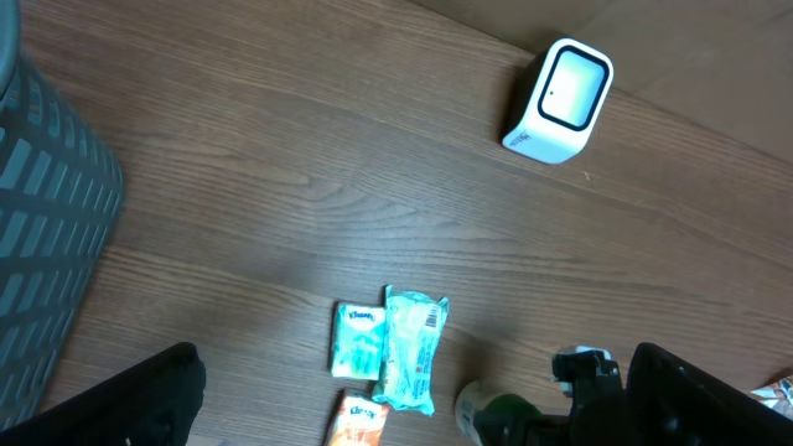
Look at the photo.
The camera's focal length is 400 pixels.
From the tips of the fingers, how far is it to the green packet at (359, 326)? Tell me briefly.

approx 0.334 m

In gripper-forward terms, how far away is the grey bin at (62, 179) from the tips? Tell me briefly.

Close to 0.178 m.

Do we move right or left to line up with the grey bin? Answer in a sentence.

Pretty sure it's left.

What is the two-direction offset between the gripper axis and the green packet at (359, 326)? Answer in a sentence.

Move 0.040 m left and 0.208 m down.

